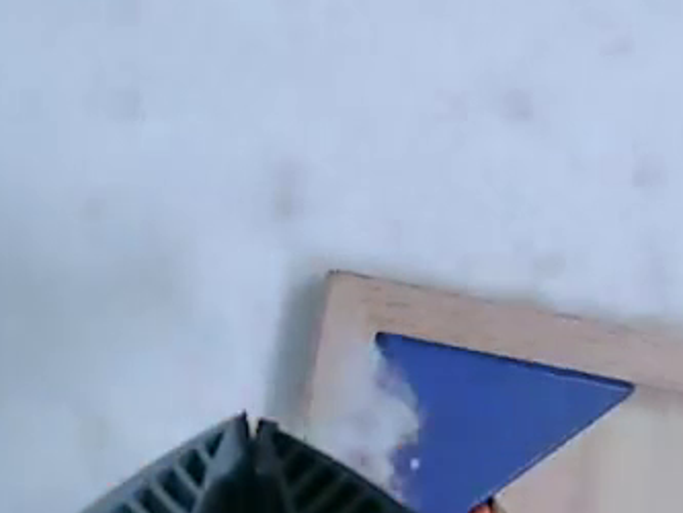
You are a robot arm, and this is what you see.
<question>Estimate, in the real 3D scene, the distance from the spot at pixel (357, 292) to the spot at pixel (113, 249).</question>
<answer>roughly 4.4 centimeters</answer>
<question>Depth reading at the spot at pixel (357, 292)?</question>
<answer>roughly 16.5 centimeters</answer>
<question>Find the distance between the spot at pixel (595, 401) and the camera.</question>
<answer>roughly 16.8 centimeters</answer>
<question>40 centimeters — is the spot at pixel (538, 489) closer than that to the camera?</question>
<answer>yes</answer>
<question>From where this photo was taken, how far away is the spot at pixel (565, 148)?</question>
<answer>roughly 17.5 centimeters</answer>
